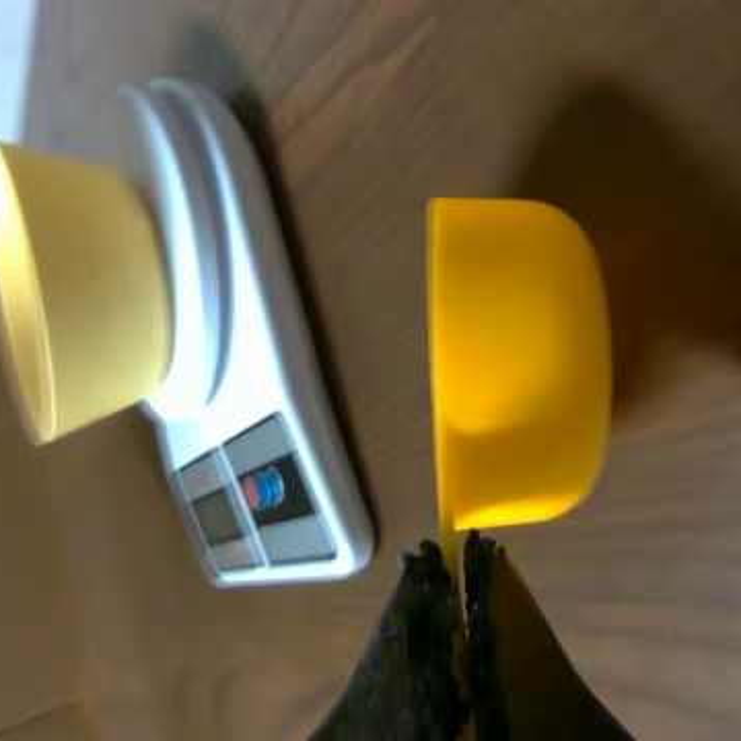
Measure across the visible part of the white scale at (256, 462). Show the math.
True size ≈ 19.5 cm
Opposite edges: (142, 88), (292, 581)
Size in the image = sqrt((292 - 142)^2 + (581 - 88)^2) = 515 px
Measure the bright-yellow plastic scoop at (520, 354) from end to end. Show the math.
True size ≈ 5.5 cm
Opposite edges: (515, 200), (526, 521)
Size in the image = sqrt((526 - 515)^2 + (521 - 200)^2) = 321 px
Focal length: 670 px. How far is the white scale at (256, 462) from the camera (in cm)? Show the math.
Depth = focal length * true size / size in the image = 670 * 19.5 / 515 = 25.4 cm
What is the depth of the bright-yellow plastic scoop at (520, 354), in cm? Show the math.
Depth = focal length * true size / size in the image = 670 * 5.5 / 321 = 11.5 cm
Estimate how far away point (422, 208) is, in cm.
18.8
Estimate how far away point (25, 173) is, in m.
0.22
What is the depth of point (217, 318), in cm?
24.6
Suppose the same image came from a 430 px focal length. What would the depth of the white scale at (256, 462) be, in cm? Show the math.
Depth = focal length * true size / size in the image = 430 * 19.5 / 515 = 16.3 cm
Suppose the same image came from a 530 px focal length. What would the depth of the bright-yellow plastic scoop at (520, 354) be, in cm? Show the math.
Depth = focal length * true size / size in the image = 530 * 5.5 / 321 = 9.1 cm
